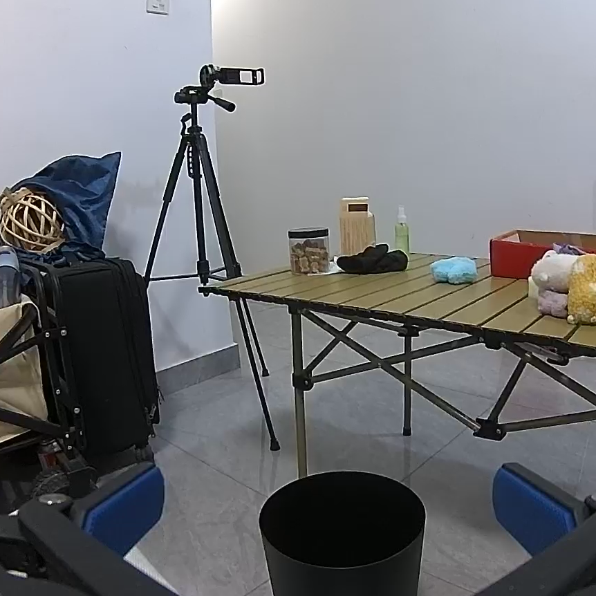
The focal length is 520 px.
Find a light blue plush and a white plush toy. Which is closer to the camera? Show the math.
Light blue plush: at (455, 268), depth: about 90.8 cm
White plush toy: at (551, 272), depth: about 67.9 cm
Comparison: 67.9 < 90.8
Closer to the camera: white plush toy
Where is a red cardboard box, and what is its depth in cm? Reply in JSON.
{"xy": [513, 252], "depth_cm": 92.7}
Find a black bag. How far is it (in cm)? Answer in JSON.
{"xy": [101, 352], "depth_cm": 115.4}
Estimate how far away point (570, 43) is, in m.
1.75
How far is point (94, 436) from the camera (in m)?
1.17
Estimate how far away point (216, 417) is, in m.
1.57
